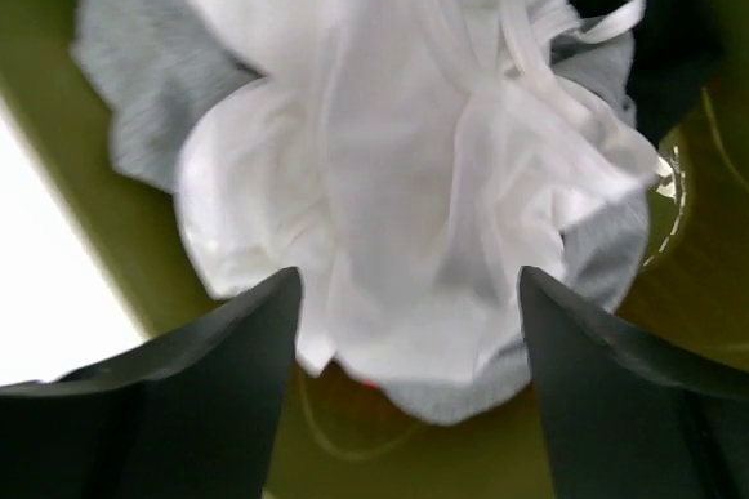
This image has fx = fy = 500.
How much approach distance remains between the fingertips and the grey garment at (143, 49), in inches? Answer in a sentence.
For the fingertips to be even with the grey garment at (143, 49), the arm must advance 3.5 inches.
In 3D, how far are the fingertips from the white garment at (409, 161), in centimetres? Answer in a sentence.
The distance from the fingertips to the white garment at (409, 161) is 4.0 centimetres.
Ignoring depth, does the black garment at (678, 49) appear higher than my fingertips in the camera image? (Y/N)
Y.
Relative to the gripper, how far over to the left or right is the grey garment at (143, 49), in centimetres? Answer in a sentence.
The left/right gap between the gripper fingers and the grey garment at (143, 49) measures 10.1 centimetres to the left.
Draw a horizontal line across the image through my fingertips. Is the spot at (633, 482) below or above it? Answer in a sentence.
The spot at (633, 482) appears below the fingertips in the image.
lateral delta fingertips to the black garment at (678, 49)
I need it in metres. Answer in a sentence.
The off-center distance of the black garment at (678, 49) from the gripper centerline is 0.119 metres to the right.
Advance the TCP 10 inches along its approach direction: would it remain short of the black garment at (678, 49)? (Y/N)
N
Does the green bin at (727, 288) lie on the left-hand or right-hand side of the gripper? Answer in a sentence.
To reach the green bin at (727, 288), the hand has to go right.
